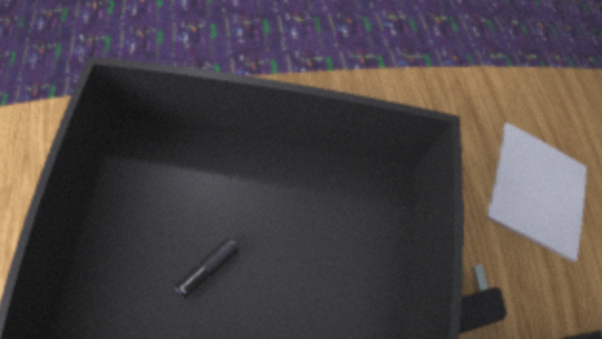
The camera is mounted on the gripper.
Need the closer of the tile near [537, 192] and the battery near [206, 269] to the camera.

It looks like the battery is nearer.

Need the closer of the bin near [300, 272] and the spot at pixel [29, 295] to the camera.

It looks like the spot at pixel [29, 295] is nearer.

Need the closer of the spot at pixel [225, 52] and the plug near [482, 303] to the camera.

It looks like the plug near [482, 303] is nearer.

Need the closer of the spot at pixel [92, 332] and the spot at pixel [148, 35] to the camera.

It looks like the spot at pixel [92, 332] is nearer.

